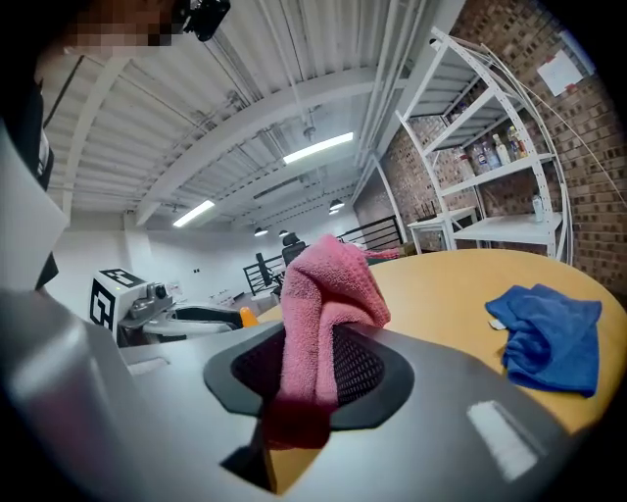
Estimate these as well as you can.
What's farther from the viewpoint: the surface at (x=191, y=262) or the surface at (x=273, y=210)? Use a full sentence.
Seen from the camera, of the surface at (x=191, y=262) and the surface at (x=273, y=210) the further one is the surface at (x=273, y=210).
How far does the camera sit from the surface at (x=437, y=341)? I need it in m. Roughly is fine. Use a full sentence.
From the viewpoint of this photo, the surface at (x=437, y=341) is 0.2 m away.
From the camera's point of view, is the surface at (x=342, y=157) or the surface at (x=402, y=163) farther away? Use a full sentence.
Between the surface at (x=402, y=163) and the surface at (x=342, y=157), the more distant from the lens is the surface at (x=342, y=157).
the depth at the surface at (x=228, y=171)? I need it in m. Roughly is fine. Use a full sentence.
The surface at (x=228, y=171) has a depth from the camera of 2.7 m.
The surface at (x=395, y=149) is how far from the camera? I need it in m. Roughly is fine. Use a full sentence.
The photo places the surface at (x=395, y=149) at a depth of 2.4 m.
